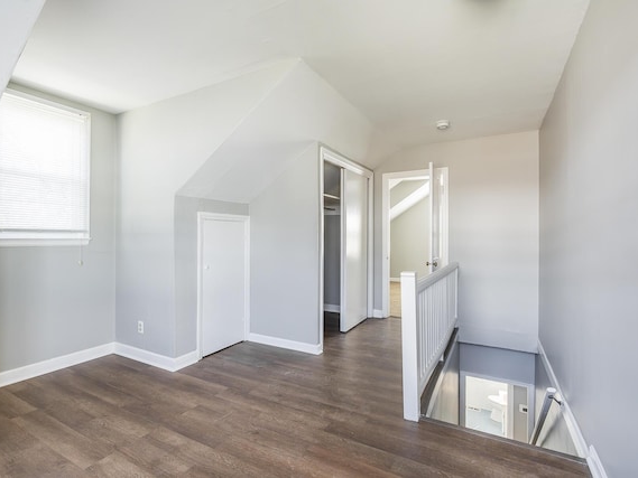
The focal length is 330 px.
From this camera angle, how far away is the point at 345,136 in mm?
3530

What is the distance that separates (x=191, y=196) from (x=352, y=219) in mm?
1990

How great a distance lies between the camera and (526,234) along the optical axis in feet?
12.5

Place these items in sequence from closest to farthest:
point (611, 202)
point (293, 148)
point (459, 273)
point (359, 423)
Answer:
point (611, 202), point (359, 423), point (293, 148), point (459, 273)

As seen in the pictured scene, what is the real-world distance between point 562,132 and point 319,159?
2.01 metres

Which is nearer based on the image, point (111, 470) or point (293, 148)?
point (111, 470)

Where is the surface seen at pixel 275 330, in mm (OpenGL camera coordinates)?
(-475, -992, -3542)

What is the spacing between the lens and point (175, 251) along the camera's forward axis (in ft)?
9.54

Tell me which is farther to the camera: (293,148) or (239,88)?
(293,148)

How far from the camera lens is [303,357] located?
322 centimetres

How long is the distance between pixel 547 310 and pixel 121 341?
4.22 metres

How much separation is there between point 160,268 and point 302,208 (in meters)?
1.45

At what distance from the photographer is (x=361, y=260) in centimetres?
450

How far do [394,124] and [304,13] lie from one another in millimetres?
2049

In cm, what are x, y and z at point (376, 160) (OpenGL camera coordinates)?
(78, 108, -452)

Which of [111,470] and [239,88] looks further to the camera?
[239,88]

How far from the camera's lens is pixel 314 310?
10.8 ft

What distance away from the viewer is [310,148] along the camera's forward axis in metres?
3.32

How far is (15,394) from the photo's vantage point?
244 centimetres

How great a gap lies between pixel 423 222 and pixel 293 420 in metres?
7.01

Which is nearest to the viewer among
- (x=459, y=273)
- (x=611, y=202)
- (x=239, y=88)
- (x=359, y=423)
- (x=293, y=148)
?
(x=611, y=202)

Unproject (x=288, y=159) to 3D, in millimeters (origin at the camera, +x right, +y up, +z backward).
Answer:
(-316, 823, -3389)

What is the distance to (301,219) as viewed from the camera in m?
3.38
